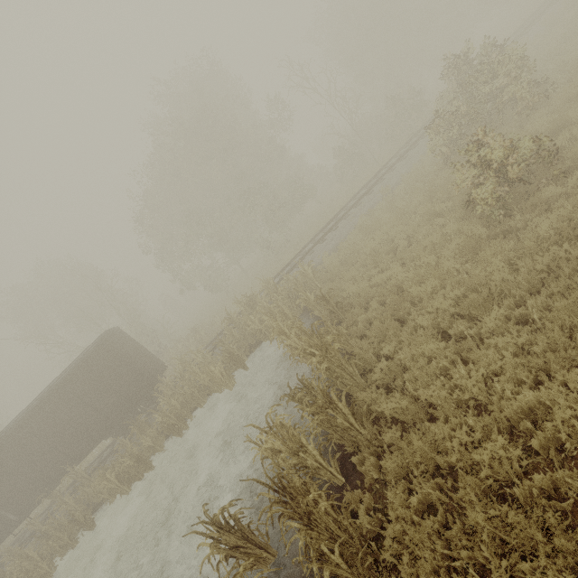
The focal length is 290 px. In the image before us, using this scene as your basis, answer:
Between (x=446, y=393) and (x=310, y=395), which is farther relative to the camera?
(x=310, y=395)

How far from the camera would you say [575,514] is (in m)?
3.32

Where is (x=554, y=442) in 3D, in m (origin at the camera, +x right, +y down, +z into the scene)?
(3.51, 2.02, 3.81)

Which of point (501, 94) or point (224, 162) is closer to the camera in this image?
point (501, 94)

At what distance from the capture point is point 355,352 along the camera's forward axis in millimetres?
7297

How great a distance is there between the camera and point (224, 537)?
523 cm

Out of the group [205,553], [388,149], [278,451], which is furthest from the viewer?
[388,149]

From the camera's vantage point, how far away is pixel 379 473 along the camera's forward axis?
5.29 metres

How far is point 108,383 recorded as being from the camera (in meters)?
14.9

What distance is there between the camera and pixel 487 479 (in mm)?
4090

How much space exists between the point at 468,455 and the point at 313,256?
43.0ft

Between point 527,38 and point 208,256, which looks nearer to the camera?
point 527,38

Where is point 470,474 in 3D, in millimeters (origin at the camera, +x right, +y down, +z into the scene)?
(2538, 2601, 4051)

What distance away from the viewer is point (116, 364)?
1481 cm

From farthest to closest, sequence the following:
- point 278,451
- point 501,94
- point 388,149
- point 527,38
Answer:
point 388,149
point 527,38
point 501,94
point 278,451

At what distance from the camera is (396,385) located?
6504mm

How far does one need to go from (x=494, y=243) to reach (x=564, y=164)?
3.03 metres

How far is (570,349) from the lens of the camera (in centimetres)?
419

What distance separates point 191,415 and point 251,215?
15.4 metres

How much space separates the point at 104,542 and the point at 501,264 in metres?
16.9

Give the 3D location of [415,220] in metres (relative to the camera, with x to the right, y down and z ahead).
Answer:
(4.82, -2.59, 10.98)

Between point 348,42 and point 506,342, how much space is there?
34756mm
